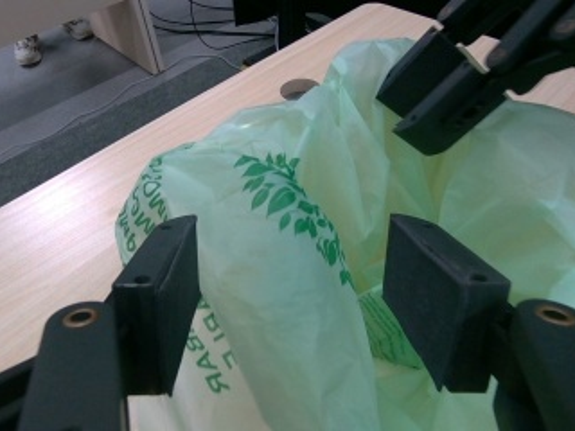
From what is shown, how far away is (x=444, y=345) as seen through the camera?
78mm

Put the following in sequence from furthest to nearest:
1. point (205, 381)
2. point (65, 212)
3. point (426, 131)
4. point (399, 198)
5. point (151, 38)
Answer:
point (151, 38) → point (65, 212) → point (399, 198) → point (426, 131) → point (205, 381)

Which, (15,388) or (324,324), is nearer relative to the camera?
(15,388)

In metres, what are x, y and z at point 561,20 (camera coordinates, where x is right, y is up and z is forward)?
(0.089, 0.064, 0.133)

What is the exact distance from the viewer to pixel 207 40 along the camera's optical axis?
1834 mm

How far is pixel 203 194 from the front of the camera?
0.143 meters

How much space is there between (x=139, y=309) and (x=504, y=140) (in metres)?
0.183

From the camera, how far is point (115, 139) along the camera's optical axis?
4.617 ft

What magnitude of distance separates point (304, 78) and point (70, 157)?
118.6 centimetres

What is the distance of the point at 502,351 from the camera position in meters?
0.070

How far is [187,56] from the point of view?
1.755 metres

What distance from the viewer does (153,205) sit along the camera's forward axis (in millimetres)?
158

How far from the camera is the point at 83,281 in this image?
300 millimetres

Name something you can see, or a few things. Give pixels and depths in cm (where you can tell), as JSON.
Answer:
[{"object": "bag", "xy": [286, 223], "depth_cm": 11.9}, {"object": "small dark disc", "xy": [295, 87]}]

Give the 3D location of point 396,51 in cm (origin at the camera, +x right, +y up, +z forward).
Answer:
(5.6, 8.5, 20.6)

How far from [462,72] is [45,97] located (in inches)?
73.47

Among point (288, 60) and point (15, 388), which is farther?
point (288, 60)
